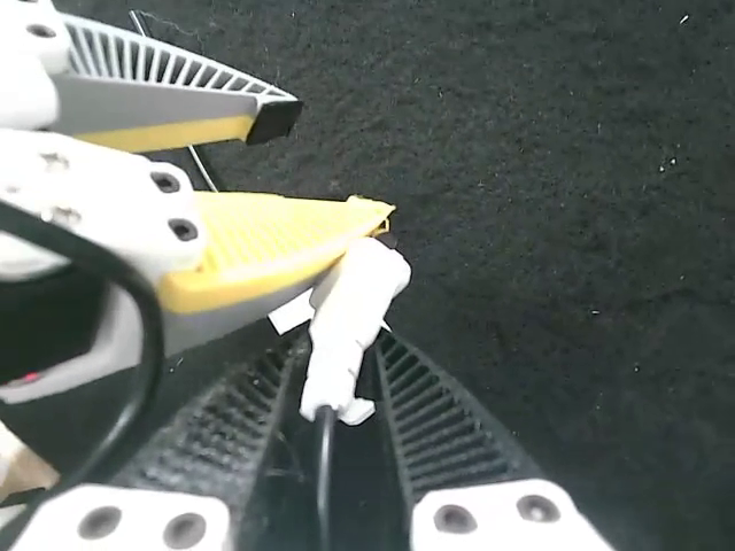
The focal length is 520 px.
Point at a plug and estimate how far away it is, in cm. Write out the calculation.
Position in the image: (354, 301)
Opposite edges: (326, 404), (375, 239)
Span in the image = √((375 - 326)² + (404 - 239)²) = 172 px
Physical span ≈ 3.8 cm
Distance = focal length × physical span / span in the image = 520 × 3.8 / 172 = 11.5 cm
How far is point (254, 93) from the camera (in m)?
0.129
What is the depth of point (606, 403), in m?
0.173
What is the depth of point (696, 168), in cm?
19.2
